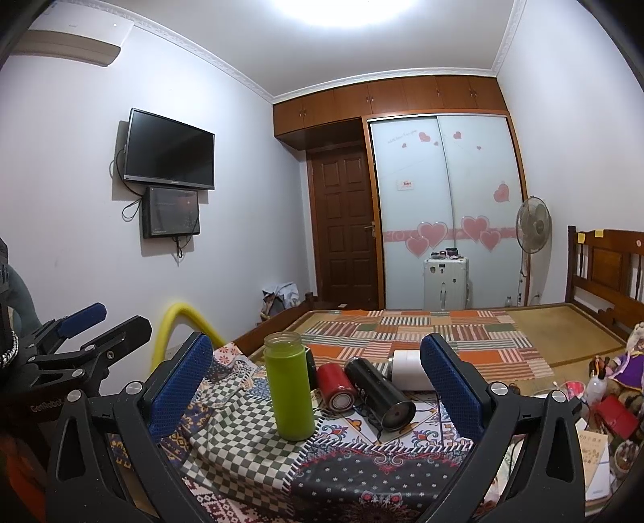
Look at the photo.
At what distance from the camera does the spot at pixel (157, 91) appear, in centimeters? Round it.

The depth is 106 centimeters.

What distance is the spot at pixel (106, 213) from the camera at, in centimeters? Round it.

The camera is 91 centimeters from the spot at pixel (106, 213).

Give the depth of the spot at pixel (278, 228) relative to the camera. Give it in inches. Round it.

It's about 102 inches away.

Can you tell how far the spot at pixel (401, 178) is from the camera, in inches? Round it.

About 84 inches from the camera.

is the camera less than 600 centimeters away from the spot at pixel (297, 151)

yes

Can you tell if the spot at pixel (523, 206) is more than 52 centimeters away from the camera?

yes

